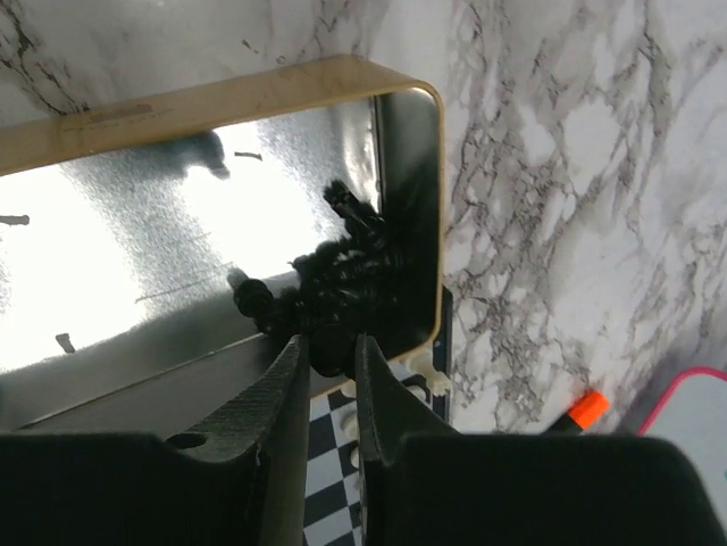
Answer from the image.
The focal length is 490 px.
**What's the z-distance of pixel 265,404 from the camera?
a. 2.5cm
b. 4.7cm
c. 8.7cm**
c.

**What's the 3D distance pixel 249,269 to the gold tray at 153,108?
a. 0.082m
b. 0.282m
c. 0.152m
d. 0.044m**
a.

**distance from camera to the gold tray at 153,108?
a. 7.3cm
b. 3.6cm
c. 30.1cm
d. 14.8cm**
d.

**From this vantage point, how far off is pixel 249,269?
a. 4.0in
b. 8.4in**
b.

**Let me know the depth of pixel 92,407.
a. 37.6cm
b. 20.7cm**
b.

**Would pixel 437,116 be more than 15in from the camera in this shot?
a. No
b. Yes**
a.

